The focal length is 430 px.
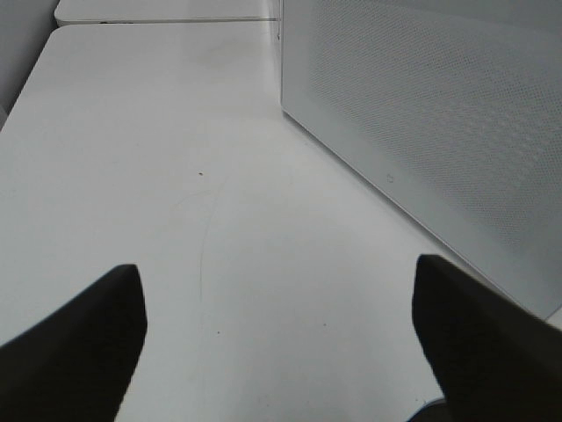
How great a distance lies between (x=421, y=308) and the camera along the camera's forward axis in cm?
11.6

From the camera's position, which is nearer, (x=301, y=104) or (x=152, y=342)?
(x=152, y=342)

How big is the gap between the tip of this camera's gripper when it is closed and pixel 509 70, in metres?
0.23

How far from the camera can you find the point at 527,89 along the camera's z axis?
262mm

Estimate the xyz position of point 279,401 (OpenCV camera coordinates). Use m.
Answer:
(0.000, 0.161, 0.336)

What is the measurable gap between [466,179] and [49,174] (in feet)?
1.42

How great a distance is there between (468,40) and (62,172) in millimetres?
431

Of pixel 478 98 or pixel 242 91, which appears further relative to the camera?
pixel 242 91

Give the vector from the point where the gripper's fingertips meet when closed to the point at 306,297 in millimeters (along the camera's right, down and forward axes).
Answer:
(25, 64, 272)

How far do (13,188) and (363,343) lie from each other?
1.317 ft

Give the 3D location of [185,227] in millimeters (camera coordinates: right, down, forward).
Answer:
(-96, 36, 444)

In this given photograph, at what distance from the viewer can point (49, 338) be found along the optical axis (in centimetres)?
8.2

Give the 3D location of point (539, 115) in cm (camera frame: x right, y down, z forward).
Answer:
(15.6, -4.6, 26.2)

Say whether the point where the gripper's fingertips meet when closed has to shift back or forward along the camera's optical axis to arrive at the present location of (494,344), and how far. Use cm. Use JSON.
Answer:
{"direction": "back", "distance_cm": 3.8}

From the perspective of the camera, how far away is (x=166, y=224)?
447 millimetres

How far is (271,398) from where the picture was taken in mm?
338

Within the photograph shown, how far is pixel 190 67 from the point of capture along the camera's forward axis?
2.066 feet

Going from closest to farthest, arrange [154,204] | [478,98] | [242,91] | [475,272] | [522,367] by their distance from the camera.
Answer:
[522,367], [478,98], [475,272], [154,204], [242,91]

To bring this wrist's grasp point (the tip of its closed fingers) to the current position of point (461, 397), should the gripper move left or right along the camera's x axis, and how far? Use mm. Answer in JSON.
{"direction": "right", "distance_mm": 41}

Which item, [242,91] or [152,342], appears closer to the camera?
[152,342]

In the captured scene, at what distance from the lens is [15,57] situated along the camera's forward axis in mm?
621

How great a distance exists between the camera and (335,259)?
41.8 cm

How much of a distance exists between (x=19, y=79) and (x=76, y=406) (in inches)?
26.40

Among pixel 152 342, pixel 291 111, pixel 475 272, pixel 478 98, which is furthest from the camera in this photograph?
pixel 291 111

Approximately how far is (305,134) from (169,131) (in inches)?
6.66

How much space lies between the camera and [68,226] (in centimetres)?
44.6

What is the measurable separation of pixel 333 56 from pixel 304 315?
0.779ft
